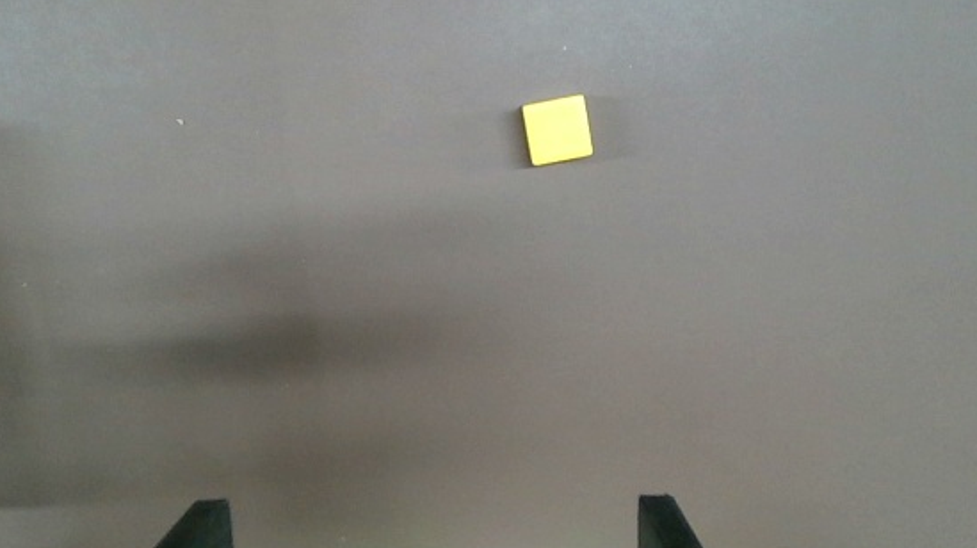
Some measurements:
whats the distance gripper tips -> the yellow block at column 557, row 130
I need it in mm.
432 mm away.
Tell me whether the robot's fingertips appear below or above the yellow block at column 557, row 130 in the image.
The robot's fingertips appear below the yellow block at column 557, row 130 in the image.
